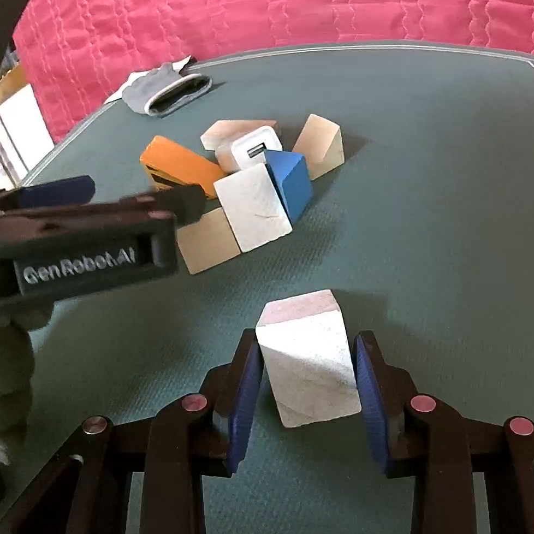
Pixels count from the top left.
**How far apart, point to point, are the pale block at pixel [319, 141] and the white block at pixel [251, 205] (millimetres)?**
64 millimetres.

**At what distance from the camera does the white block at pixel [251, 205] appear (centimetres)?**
17.6 centimetres.

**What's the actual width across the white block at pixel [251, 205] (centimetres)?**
3.0 centimetres.

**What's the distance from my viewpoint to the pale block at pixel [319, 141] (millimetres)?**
204 millimetres.

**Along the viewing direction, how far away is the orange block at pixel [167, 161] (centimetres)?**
20.1 centimetres.

